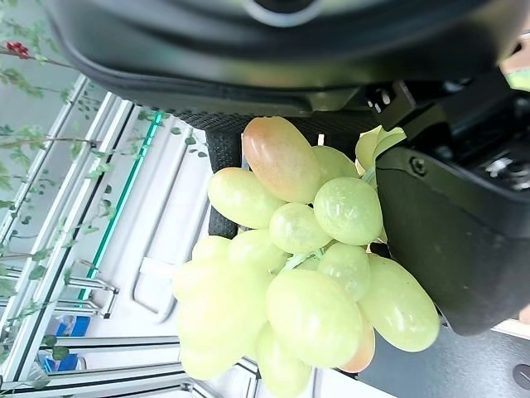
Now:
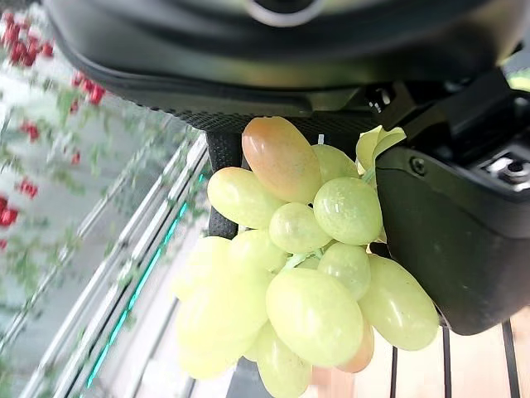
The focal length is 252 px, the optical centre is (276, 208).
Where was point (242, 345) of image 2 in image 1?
on the gripper
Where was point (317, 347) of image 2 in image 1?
moved
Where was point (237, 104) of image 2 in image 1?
on the gripper
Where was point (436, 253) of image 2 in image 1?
on the gripper
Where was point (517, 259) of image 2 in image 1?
on the gripper
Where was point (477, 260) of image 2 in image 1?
on the gripper
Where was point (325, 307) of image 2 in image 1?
moved
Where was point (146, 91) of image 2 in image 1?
on the gripper
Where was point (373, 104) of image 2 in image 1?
on the gripper
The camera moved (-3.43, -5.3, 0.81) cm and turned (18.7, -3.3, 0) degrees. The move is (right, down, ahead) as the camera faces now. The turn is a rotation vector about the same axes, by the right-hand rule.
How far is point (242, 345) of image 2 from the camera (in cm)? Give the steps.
Match in image 1: it moves with the camera, so can't triangulate
Depth by eye ≈ 8.1 cm
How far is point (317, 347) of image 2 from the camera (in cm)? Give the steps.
Match in image 1: it moved, so can't triangulate
Depth by eye ≈ 6.3 cm
